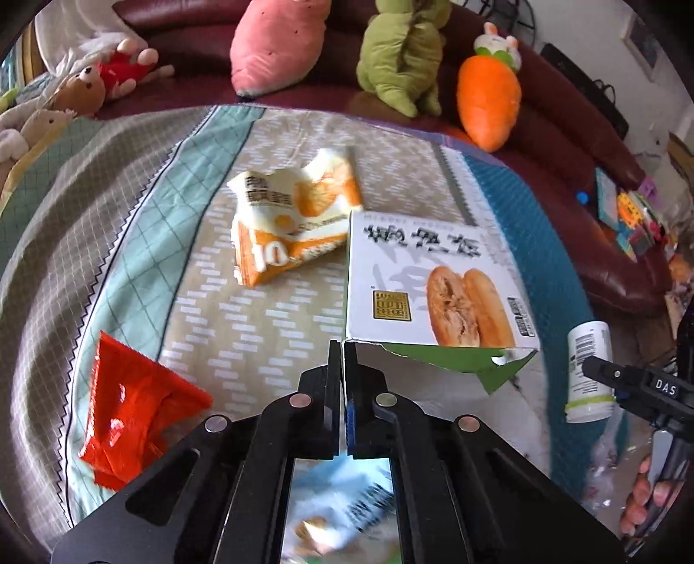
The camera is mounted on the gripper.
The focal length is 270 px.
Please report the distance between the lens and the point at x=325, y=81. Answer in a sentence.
I'd say 63.1 cm.
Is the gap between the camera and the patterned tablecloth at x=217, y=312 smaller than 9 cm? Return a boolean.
False
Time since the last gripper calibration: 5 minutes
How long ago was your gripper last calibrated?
My gripper was last calibrated 5 minutes ago.
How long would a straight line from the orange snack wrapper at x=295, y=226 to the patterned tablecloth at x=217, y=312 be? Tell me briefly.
Looks like 8.7 cm.
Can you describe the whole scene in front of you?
A surface covered with a striped, patterned cloth has several packaged snacks and a box on it, with a dark red sofa behind. Plush toys, including a carrot with a bunny on top, sit along the sofa. On the right, a hand holds another black gripper near a white container.
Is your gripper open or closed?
Closed, or nearly so.
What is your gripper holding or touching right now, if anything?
My gripper's jaws appear to be at the near left edge of a white and green box with bread pictured on it.
